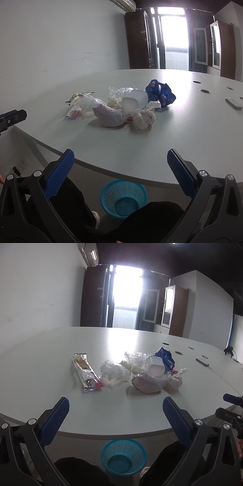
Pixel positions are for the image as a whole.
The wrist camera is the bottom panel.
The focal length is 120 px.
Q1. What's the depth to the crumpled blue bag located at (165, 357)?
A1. 45 cm

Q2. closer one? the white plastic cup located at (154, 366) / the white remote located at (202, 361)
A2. the white plastic cup

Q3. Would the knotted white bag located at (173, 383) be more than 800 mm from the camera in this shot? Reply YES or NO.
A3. NO

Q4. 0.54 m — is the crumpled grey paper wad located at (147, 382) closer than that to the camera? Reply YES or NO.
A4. YES

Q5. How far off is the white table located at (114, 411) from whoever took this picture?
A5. 24 cm

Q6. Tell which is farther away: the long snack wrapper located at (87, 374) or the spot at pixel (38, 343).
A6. the spot at pixel (38, 343)

